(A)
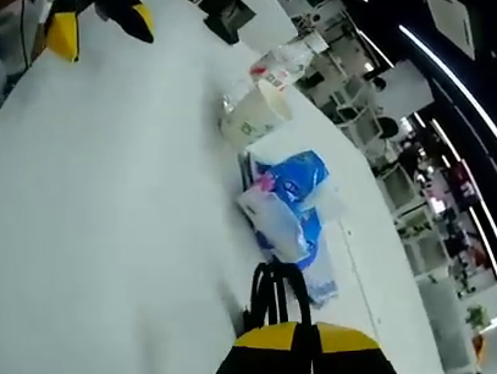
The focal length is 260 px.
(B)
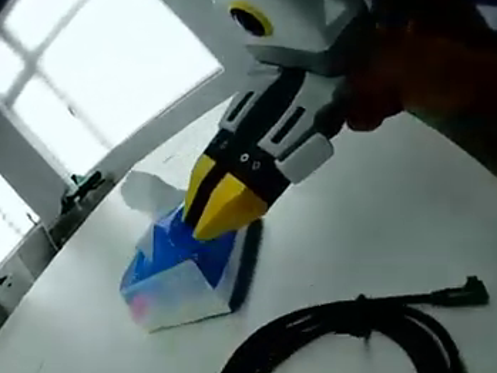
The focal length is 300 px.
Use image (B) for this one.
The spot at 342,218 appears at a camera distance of 0.242 m.
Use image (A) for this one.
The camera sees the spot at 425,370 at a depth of 0.494 m.
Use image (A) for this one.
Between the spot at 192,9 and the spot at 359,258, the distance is 0.717 m.
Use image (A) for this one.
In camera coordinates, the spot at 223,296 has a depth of 0.229 m.
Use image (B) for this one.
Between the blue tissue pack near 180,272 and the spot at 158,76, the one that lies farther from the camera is the spot at 158,76.
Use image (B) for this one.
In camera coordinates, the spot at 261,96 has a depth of 0.196 m.
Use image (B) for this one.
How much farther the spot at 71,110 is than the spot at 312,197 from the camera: 2.019 m.
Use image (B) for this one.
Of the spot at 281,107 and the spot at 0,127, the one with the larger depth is the spot at 0,127.
